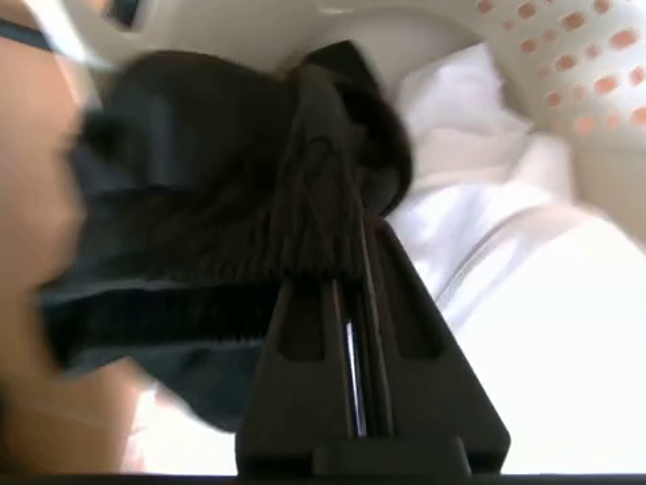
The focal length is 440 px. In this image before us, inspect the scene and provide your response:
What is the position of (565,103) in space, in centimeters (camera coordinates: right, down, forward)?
(24.4, -14.0, 44.5)

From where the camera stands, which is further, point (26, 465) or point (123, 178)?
point (26, 465)

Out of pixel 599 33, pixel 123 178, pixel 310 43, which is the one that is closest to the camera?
pixel 123 178

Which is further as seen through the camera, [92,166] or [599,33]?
[599,33]

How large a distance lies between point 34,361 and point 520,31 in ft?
2.28

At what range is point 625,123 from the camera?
38.8 centimetres

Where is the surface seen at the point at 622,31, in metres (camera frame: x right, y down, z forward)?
(0.241, -0.169, 0.356)

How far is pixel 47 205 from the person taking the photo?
540 millimetres

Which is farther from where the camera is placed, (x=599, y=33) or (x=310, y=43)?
(x=310, y=43)

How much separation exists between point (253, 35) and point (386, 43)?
0.16m

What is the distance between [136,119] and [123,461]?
57.7 cm

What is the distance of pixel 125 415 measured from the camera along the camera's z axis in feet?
1.92

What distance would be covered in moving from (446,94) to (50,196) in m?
0.49

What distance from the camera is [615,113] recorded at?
39.5 centimetres

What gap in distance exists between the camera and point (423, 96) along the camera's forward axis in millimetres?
486

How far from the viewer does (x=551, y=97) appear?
45.9 centimetres

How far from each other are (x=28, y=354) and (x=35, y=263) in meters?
0.12

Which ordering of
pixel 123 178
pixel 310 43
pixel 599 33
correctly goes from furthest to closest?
1. pixel 310 43
2. pixel 599 33
3. pixel 123 178

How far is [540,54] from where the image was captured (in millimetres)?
442

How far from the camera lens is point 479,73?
49.7 centimetres

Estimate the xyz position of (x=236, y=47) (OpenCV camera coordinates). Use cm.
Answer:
(-10.2, -22.9, 51.4)

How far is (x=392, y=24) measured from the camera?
0.50 meters

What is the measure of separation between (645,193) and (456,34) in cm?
25.7
